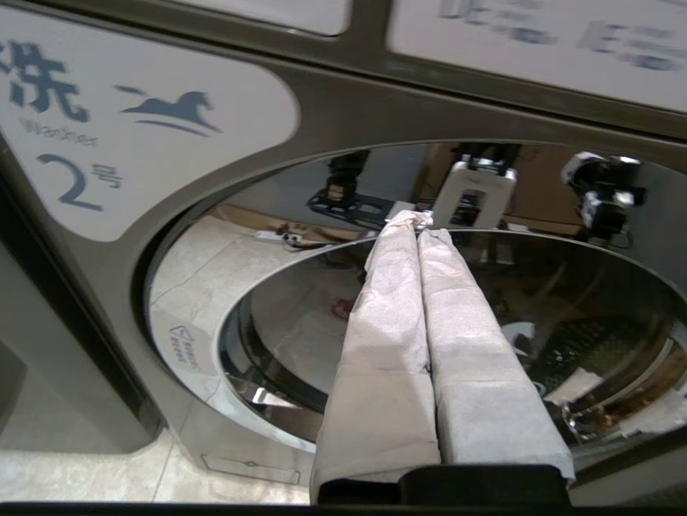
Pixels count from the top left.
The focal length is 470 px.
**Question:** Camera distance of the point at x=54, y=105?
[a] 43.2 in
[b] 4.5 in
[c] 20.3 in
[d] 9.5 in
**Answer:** [d] 9.5 in

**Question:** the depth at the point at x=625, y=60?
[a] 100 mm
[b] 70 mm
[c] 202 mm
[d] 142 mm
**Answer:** [c] 202 mm

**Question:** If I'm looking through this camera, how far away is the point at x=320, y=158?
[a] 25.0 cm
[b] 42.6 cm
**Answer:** [a] 25.0 cm

